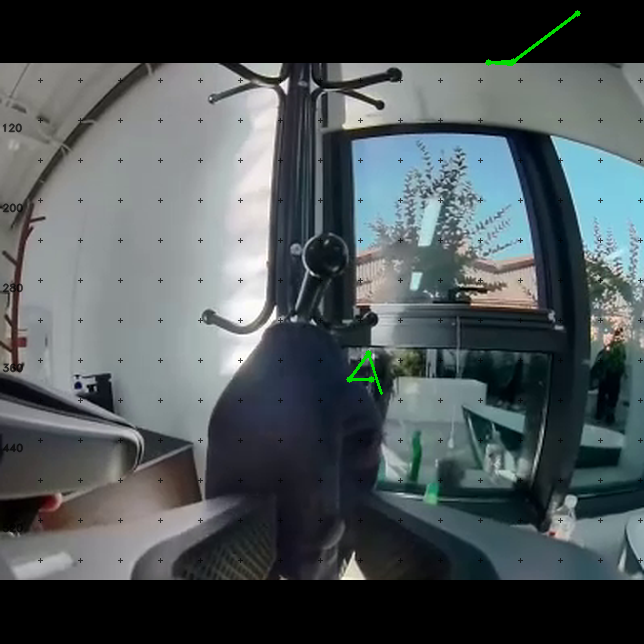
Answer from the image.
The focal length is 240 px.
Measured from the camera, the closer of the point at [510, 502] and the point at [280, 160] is the point at [280, 160].
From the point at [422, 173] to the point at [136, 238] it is 0.965 m.
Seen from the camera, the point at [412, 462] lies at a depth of 0.759 m.
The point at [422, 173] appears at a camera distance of 0.793 m.
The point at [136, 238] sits 0.679 m from the camera.
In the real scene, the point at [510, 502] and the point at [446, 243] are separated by 0.888 m, point to point.
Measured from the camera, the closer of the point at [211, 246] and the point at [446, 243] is the point at [211, 246].
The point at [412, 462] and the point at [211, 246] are 0.940 m apart.
